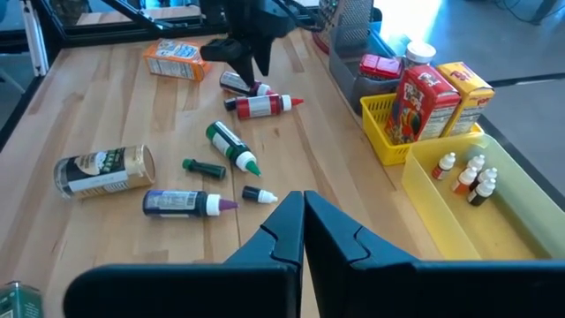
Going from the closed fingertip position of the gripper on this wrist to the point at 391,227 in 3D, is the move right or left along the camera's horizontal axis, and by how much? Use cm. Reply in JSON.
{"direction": "right", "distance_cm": 13.5}

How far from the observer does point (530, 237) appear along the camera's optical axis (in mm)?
353

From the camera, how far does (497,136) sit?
1646 millimetres

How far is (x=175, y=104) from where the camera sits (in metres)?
0.537

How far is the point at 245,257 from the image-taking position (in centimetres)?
6.0

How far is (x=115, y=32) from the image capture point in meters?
0.687

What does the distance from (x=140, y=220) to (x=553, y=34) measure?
3.400 metres

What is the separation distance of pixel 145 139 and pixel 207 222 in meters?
0.200

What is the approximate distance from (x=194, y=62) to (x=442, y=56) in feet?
7.444

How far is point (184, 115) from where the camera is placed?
51.8 cm

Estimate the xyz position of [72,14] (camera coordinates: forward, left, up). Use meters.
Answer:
(0.706, 0.518, 0.355)

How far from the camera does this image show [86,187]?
0.371m

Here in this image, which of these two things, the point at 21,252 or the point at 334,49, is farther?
the point at 334,49

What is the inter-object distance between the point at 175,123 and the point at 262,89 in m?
0.166

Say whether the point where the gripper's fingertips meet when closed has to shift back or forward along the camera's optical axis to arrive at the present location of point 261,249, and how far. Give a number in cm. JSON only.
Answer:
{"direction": "back", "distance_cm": 4.6}

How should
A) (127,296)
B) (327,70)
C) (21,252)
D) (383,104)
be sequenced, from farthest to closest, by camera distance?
(327,70) → (383,104) → (21,252) → (127,296)

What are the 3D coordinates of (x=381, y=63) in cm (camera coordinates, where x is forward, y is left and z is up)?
(47.3, -16.8, 15.6)

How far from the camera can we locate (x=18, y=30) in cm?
68.1

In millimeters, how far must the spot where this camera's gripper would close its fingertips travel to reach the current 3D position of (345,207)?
300

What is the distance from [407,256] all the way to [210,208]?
0.329m

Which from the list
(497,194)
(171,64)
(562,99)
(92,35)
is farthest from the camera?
(562,99)

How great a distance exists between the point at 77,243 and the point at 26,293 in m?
0.072

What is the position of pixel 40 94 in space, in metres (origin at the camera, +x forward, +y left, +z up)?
(0.556, 0.472, 0.124)

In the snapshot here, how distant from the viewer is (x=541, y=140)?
1.619 m

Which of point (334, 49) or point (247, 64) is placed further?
point (334, 49)

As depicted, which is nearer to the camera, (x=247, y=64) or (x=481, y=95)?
(x=481, y=95)

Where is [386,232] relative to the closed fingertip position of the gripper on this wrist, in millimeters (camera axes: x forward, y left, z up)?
(260, -126, -79)
